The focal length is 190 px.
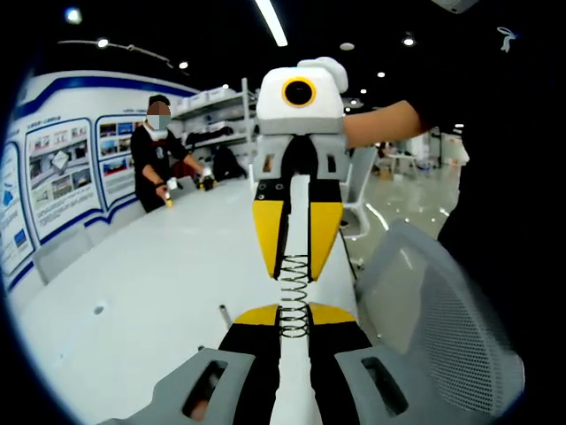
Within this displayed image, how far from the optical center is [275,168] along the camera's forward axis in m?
0.139

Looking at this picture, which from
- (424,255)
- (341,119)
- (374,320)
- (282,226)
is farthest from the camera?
(374,320)

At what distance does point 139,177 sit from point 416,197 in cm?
411.9

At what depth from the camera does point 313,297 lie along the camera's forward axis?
338 mm

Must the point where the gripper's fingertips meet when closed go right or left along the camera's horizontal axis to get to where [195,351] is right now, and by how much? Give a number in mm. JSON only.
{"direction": "left", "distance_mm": 156}

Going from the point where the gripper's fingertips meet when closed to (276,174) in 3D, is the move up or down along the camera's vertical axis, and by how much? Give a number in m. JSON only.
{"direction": "up", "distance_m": 0.089}

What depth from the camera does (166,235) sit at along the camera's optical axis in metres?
0.659

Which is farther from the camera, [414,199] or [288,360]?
[414,199]

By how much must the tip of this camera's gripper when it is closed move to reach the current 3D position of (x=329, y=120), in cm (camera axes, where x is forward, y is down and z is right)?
(3.1, -14.2, 3.3)

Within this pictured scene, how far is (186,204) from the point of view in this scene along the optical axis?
3.593 ft

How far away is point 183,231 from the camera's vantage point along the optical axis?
693mm

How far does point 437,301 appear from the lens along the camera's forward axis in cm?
17.0

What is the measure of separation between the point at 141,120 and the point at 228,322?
2.816 meters

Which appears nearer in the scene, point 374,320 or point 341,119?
point 341,119

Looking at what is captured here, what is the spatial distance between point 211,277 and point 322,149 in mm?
399

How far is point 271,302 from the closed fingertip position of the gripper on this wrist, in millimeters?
249

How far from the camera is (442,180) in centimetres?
367.6

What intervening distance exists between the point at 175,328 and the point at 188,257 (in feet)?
0.896

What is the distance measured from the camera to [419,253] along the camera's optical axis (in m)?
0.225

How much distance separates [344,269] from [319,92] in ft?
1.226

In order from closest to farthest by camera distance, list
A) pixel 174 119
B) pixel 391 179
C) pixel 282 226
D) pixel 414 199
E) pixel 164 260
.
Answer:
pixel 282 226, pixel 164 260, pixel 174 119, pixel 414 199, pixel 391 179

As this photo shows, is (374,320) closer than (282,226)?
No

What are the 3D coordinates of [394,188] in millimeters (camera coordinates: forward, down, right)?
(3494, -607, 2274)

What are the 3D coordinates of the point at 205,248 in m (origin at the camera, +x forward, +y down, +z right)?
(0.554, 0.101, -0.263)

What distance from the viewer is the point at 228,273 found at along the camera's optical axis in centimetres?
43.1

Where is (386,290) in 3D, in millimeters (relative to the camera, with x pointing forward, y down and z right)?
(271, 126, 167)

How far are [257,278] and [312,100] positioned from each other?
1.230 ft
